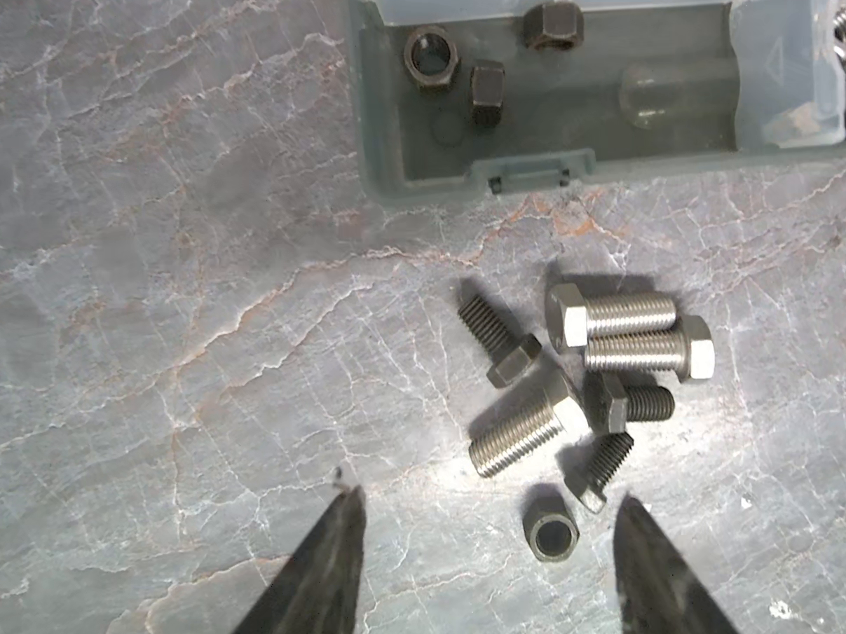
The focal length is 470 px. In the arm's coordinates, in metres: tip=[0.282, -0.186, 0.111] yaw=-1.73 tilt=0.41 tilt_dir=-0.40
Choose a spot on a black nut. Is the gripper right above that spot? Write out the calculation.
Black nut: at (552, 533)
Going straight down, the gripper lands at: (459, 362)
Gap right in the picture ≈ 0.038 m
Gap up in the picture ≈ -0.067 m
Picture right, in the arm's axes = (cos(yaw), sin(yaw)) = (cos(-1.73), sin(-1.73)) = (-0.159, -0.987)
Picture up, in the arm's axes = (-sin(yaw), cos(yaw)) = (0.987, -0.159)
Move = gap right × picture right + gap up × picture up = 0.038 × (-0.159, -0.987) + (-0.067) × (0.987, -0.159) = (-0.072, -0.027) m
Target = tip + move = (0.282, -0.186) + (-0.072, -0.027) = (0.210, -0.213) m
Distance to move = √((-0.072)² + (-0.027)²) = 0.077 m
Lined up (within 0.02 m)? 0.077 ≥ 0.02, so no
